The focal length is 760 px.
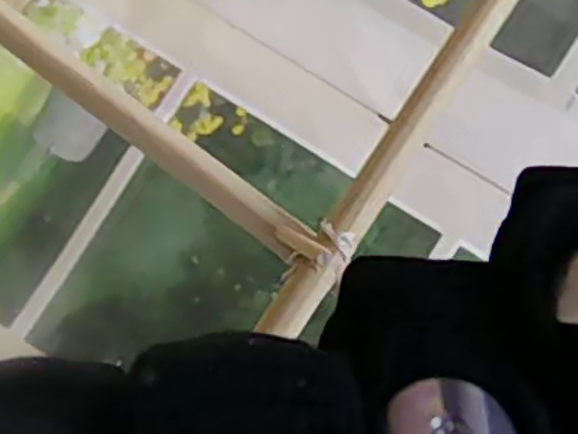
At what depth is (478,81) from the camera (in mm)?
530

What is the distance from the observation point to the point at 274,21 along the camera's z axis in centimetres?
55.3

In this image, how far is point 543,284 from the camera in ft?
0.317

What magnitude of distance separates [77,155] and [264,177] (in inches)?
5.16

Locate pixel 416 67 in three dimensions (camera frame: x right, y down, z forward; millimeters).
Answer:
(92, -107, 536)

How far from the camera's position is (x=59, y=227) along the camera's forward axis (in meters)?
0.551

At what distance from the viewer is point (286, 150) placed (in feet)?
1.772

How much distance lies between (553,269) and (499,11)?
0.231 metres

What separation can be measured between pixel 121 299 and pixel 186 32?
7.61 inches

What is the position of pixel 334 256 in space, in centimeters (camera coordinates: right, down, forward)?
(1.8, 1.5, 28.4)

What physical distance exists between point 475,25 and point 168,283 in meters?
0.303

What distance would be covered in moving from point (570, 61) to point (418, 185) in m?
0.142

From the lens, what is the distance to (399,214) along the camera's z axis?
0.515 meters

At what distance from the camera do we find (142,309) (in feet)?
1.750

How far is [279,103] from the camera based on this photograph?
1.794 ft

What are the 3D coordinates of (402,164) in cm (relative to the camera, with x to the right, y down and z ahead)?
(4.6, -2.1, 29.9)

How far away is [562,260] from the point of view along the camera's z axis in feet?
0.322
